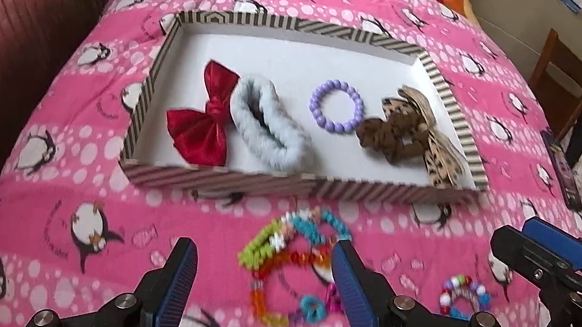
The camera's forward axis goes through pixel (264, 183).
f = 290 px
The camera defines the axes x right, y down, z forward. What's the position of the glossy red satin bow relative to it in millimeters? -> (-51, -50, 240)
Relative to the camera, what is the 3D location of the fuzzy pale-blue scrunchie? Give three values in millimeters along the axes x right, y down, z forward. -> (5, -39, 215)
